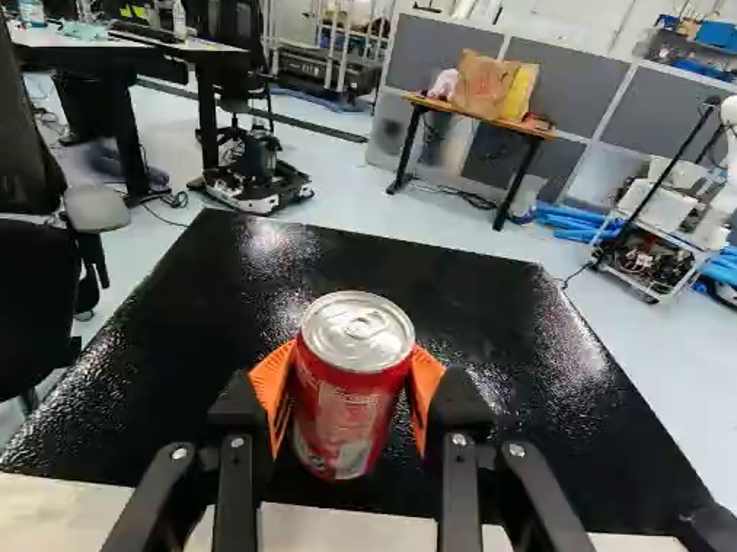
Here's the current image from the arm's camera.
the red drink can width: 5.1 cm
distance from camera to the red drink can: 16.7 cm
